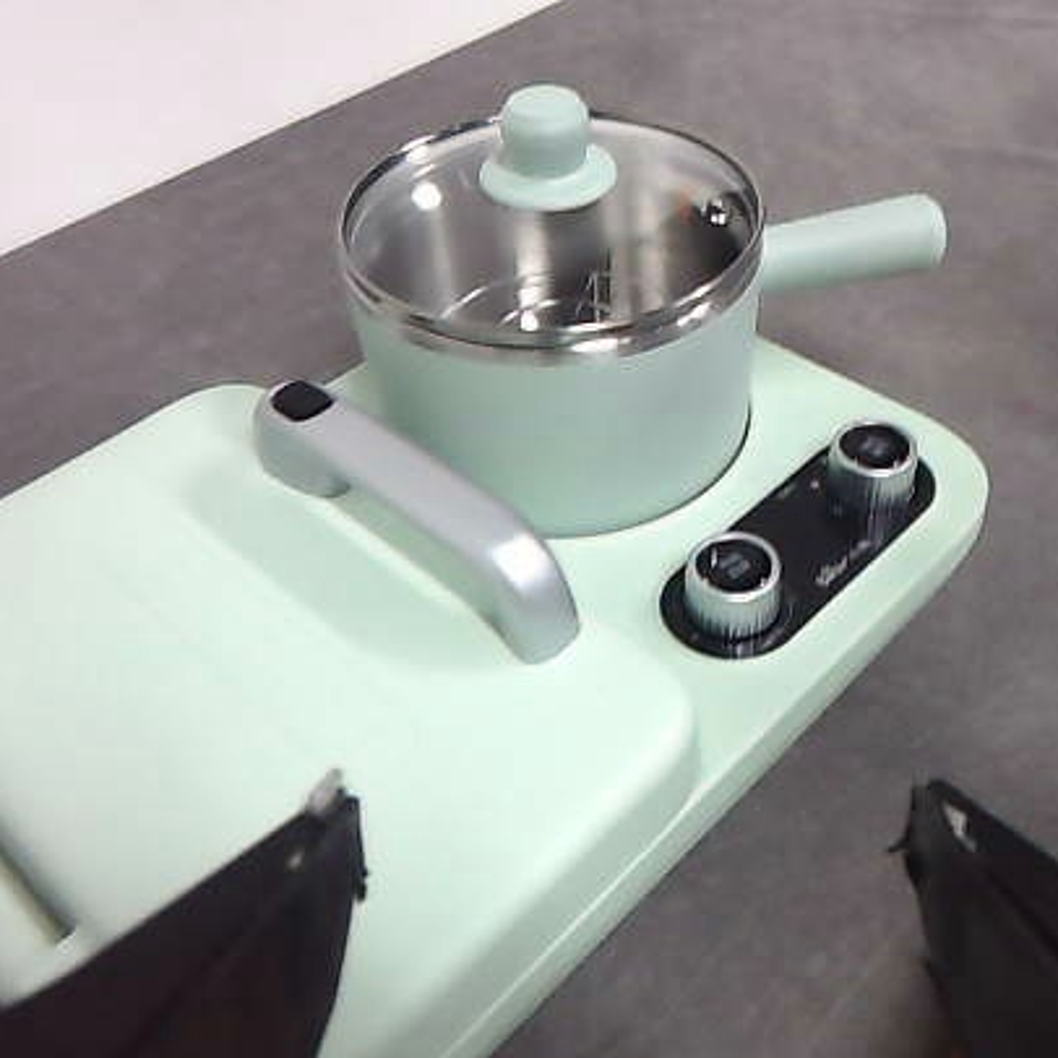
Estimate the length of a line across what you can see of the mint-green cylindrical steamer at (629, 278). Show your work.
True size ≈ 15.6 cm
Edges: (478, 124), (746, 398)
Apparent size = sqrt((746 - 478)^2 + (398 - 124)^2) = 383 px
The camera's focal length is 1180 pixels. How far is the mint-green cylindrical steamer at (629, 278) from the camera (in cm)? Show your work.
Distance from the camera = focal length * true size / apparent size = 1180 * 15.6 / 383 = 48.1 cm
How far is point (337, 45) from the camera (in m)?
0.813
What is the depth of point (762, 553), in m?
0.407
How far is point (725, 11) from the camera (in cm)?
91.5
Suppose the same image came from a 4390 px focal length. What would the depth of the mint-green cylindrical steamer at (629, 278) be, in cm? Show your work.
Distance from the camera = focal length * true size / apparent size = 4390 * 15.6 / 383 = 178.8 cm
